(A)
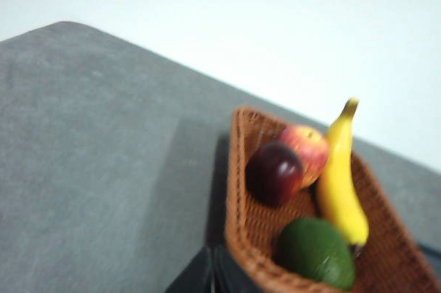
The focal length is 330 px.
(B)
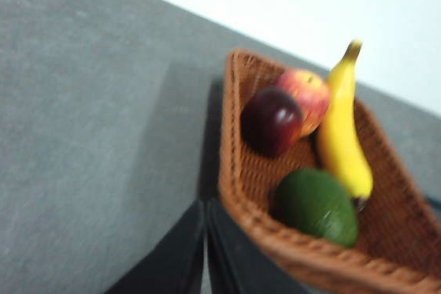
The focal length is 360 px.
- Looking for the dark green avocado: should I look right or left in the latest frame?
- Right
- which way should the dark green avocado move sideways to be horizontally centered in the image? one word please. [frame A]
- Left
